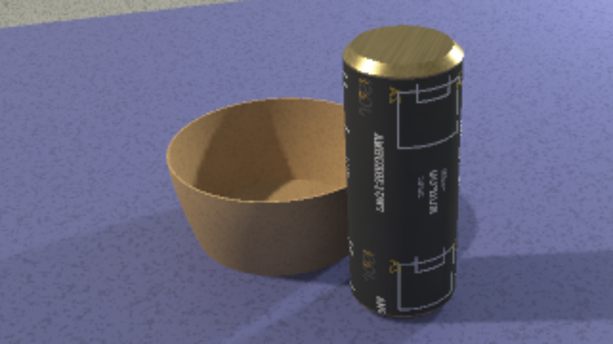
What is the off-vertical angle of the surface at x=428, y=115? 0 deg
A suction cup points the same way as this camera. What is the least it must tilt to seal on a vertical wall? 30 deg
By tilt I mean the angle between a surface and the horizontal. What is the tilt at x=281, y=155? 75 deg
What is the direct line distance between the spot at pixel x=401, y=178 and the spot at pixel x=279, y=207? 7.4 centimetres
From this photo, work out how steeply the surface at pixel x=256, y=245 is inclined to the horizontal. 76 deg
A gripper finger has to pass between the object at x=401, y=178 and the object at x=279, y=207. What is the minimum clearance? 0.5 centimetres
